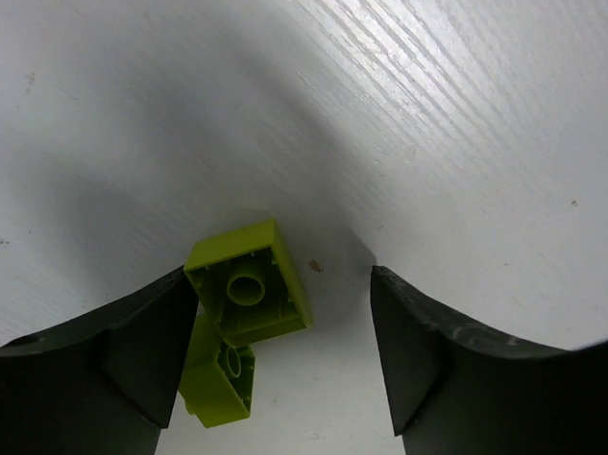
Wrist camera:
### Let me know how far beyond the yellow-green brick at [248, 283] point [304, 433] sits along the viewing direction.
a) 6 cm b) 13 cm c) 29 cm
a)

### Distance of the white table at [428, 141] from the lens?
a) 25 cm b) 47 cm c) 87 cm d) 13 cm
d)

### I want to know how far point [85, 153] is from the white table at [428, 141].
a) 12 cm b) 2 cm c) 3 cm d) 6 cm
a)

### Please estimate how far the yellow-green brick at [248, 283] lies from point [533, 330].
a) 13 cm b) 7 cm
a)

